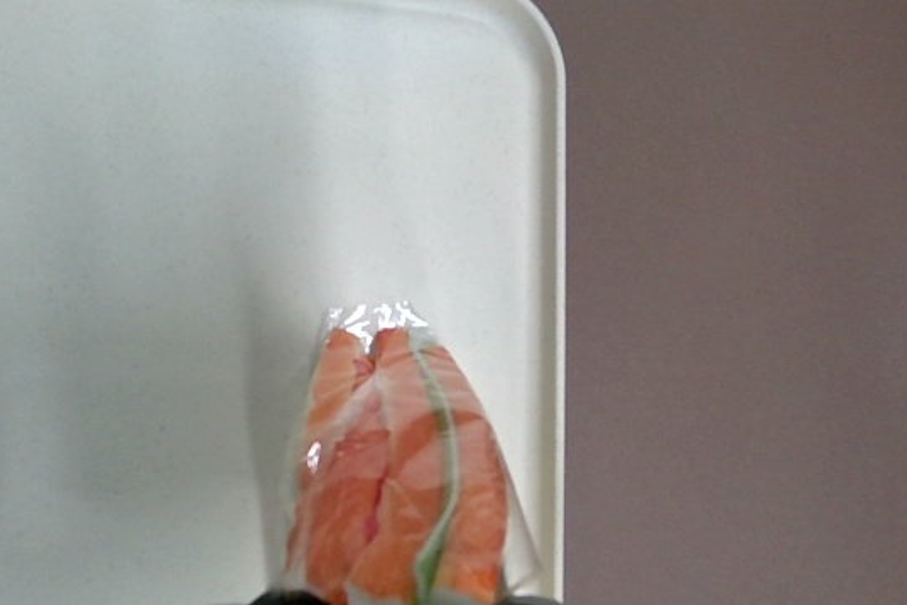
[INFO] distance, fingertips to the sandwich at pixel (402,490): 3.0 centimetres
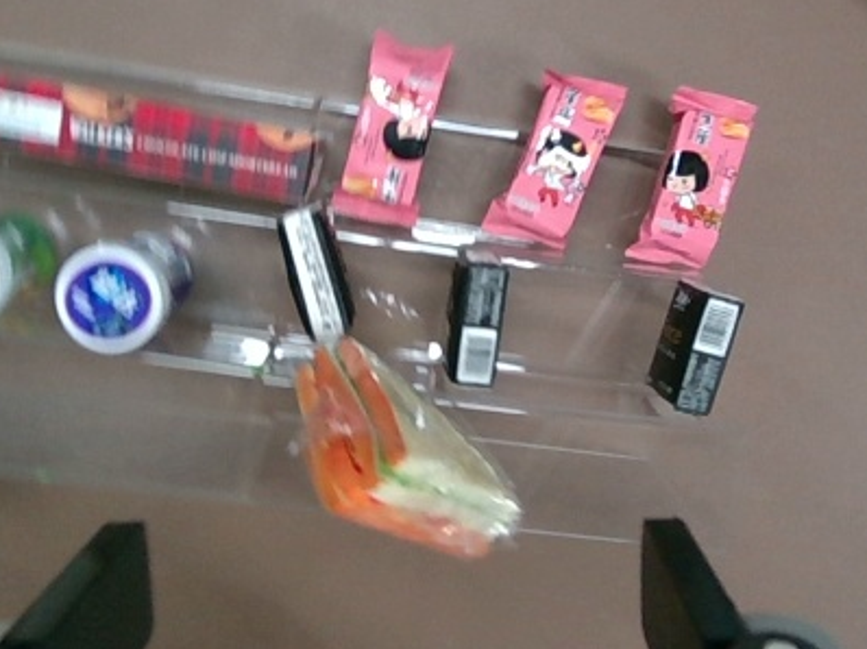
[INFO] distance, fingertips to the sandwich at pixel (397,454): 23.1 centimetres
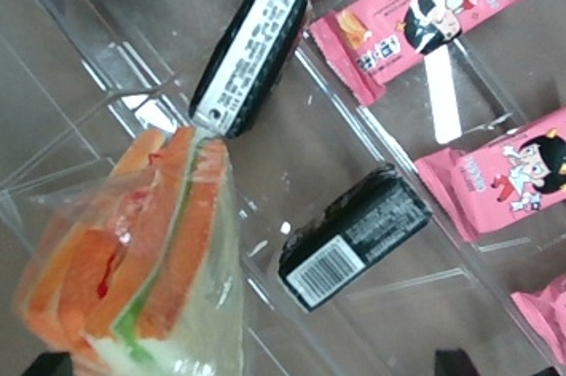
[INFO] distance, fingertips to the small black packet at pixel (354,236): 13.2 centimetres
